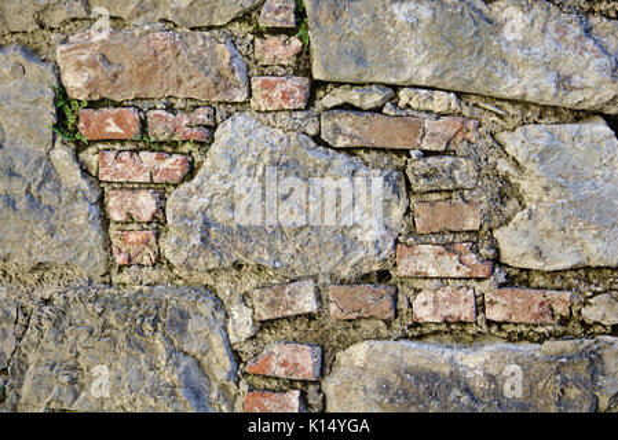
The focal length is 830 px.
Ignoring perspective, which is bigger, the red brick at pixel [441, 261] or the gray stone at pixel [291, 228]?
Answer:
the gray stone
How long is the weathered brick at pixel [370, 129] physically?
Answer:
0.22 m
